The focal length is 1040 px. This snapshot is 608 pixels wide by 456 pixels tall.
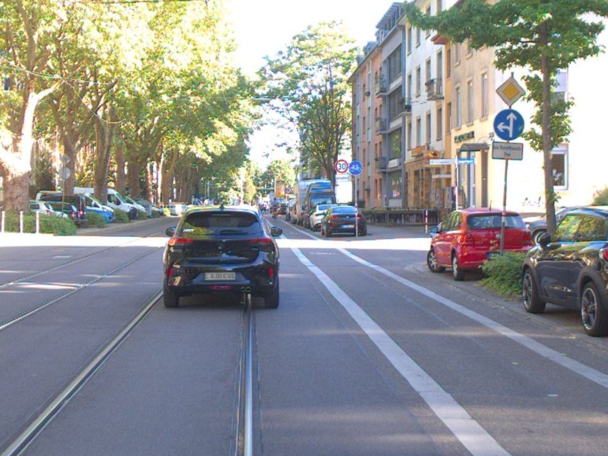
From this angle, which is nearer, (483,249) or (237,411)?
(237,411)

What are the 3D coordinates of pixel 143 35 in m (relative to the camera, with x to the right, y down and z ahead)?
(-7.11, -8.15, 45.65)

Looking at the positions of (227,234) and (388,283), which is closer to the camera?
(227,234)

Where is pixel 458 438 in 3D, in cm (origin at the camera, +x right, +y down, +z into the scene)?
(104, 134, 702)

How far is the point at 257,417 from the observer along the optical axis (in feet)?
24.6

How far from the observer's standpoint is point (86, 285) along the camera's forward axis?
19.9m

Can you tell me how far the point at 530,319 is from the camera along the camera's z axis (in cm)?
1498

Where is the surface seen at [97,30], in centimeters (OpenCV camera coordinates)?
(-884, -803, 4378)

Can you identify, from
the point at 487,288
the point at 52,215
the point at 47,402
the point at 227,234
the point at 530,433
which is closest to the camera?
the point at 530,433

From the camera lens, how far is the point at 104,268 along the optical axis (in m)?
25.3

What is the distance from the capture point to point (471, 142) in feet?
155

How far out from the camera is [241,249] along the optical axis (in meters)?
14.3

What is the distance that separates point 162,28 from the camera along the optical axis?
50183 mm

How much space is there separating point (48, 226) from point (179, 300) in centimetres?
3333

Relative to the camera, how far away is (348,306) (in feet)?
52.1

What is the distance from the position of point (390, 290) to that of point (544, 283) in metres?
4.69

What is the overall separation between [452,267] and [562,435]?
1491 cm

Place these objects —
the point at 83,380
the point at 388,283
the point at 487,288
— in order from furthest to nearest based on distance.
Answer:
the point at 388,283 → the point at 487,288 → the point at 83,380

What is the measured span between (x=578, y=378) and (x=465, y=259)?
11.7m

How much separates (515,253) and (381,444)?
14924 millimetres

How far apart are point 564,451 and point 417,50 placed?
61.1 m

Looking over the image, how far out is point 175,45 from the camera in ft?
158

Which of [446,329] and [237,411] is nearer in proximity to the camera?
[237,411]
